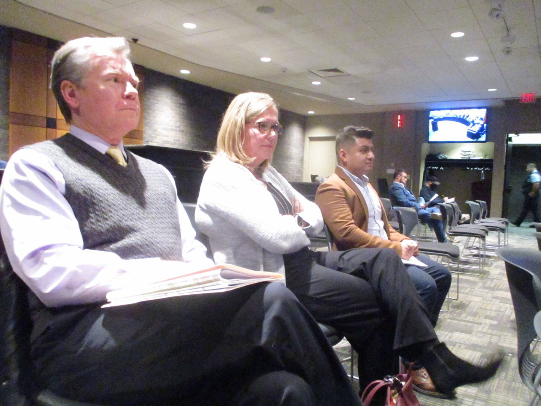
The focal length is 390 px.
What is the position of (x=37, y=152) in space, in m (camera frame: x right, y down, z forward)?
(-0.53, -0.11, 0.90)

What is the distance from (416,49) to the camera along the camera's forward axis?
19.2 feet

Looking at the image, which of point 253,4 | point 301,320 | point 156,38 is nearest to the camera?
point 301,320

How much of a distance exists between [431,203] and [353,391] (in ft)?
21.1

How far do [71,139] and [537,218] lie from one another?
11494 mm

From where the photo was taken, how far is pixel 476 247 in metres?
5.87

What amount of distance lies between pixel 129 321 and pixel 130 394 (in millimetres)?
139

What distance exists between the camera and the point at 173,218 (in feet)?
3.76

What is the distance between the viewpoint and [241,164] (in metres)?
1.52

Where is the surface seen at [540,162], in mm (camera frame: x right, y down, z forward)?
(7130, -1058, 10391)

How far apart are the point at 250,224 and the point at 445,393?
30.7 inches

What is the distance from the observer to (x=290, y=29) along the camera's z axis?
526 centimetres

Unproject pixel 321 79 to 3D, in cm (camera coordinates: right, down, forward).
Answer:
(102, -248, 788)

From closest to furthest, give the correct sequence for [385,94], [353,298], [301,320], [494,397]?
[301,320] < [353,298] < [494,397] < [385,94]

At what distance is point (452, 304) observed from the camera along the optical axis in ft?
10.9

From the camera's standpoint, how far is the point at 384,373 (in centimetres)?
140

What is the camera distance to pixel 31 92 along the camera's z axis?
5.38 m

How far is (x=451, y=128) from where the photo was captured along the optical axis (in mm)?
10062

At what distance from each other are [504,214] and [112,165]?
1068cm

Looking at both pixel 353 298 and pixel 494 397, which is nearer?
pixel 353 298

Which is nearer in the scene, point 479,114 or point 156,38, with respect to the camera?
point 156,38

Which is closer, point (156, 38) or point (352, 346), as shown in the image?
point (352, 346)

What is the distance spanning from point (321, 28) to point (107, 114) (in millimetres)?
4737
